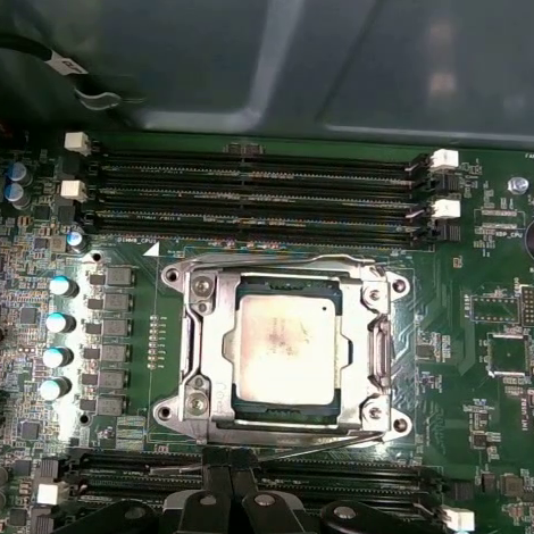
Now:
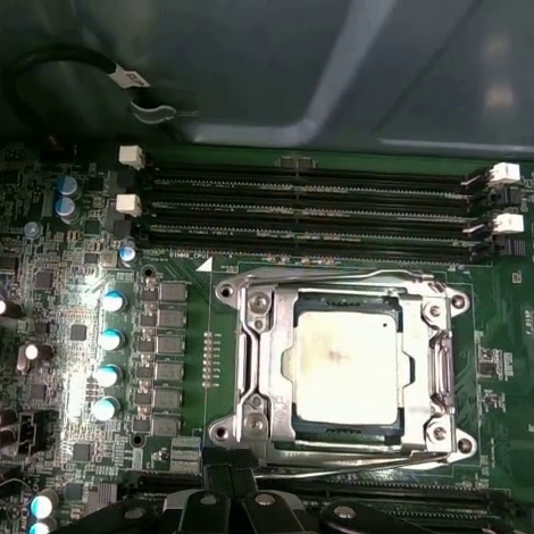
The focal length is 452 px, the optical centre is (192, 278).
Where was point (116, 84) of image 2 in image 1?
[56, 71]
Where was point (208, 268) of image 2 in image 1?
[155, 253]
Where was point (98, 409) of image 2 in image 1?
[45, 389]
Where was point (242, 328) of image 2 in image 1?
[186, 311]
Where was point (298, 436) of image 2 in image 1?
[238, 416]
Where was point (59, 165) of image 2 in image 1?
[11, 151]
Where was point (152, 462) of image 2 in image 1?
[98, 441]
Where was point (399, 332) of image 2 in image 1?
[338, 315]
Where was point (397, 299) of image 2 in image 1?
[338, 283]
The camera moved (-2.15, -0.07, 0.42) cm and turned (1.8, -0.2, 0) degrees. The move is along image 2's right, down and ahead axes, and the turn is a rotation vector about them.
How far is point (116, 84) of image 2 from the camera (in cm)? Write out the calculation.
Same point in image 1: (56, 71)
Lens distortion: small
Corrected for the turn = (56, 71) rotated by (-1.8, 0.2, 0) degrees = (60, 88)
Parallax in x = 60 - 116 = -56 px
Pixels from centre = 60 - 192 = -132 px
Depth = (focal length * move right - pixels from centre * move ahead) / parallax = (452 * (-2.15) - (-132) * 0.42) / (-56) = (-971.8 - (-55.44)) / (-56) = -916.36 / (-56) = 16.4 cm
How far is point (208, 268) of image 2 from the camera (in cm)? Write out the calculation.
Same point in image 1: (155, 253)
Lens distortion: small
Corrected for the turn = (155, 253) rotated by (-1.8, 0.2, 0) degrees = (157, 267)
Parallax in x = 157 - 208 = -51 px
Pixels from centre = 157 - 192 = -35 px
Depth = (focal length * move right - pixels from centre * move ahead) / parallax = (452 * (-2.15) - (-35) * 0.42) / (-51) = (-971.8 - (-14.7)) / (-51) = -957.1 / (-51) = 18.8 cm
